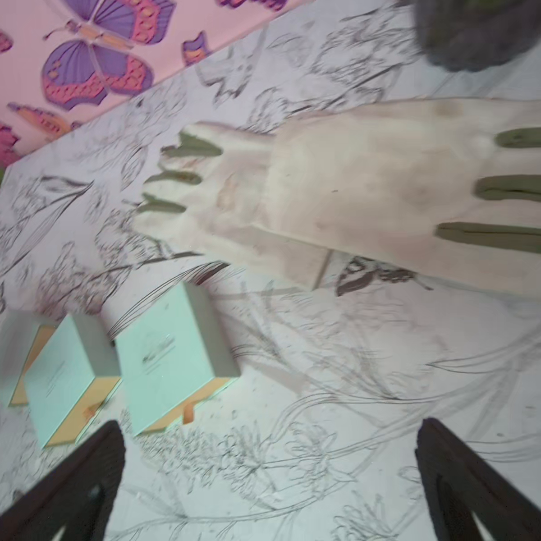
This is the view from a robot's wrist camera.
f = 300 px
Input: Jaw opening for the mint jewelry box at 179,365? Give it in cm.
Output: 9.8 centimetres
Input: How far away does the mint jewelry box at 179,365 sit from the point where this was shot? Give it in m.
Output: 0.250 metres
